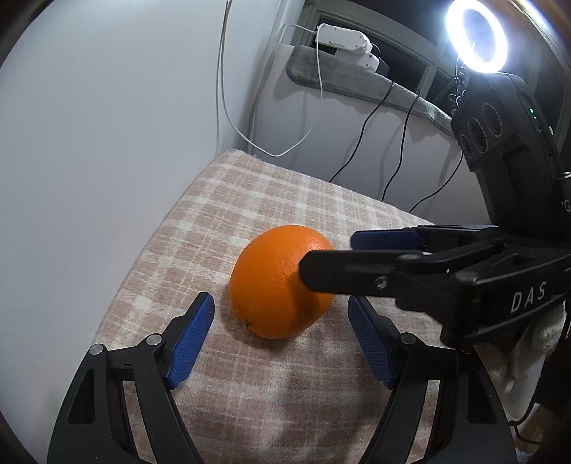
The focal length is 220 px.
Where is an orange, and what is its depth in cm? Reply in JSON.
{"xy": [278, 281], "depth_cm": 10.4}
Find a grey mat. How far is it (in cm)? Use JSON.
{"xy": [357, 82], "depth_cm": 32.8}
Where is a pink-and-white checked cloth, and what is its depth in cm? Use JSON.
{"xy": [285, 199], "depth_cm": 24.3}
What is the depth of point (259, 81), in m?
0.350
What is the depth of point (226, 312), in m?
0.134
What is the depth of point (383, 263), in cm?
7.6
